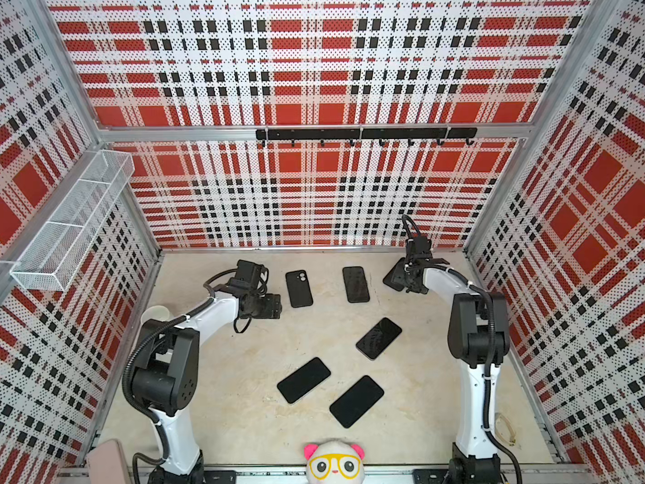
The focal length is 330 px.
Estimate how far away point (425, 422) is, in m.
0.85
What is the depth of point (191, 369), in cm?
52.2
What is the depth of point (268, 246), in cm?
128.3
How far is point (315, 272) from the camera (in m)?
1.17
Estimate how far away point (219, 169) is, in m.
1.03
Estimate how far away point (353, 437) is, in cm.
82.2
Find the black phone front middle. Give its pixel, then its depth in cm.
(314, 371), 93.0 cm
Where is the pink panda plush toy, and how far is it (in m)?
(335, 471), 0.701 m
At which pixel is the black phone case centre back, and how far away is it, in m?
(300, 293), 1.100 m
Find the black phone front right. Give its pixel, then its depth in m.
(364, 392), 0.895 m
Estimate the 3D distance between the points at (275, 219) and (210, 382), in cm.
59.8
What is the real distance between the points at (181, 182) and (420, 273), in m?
0.77
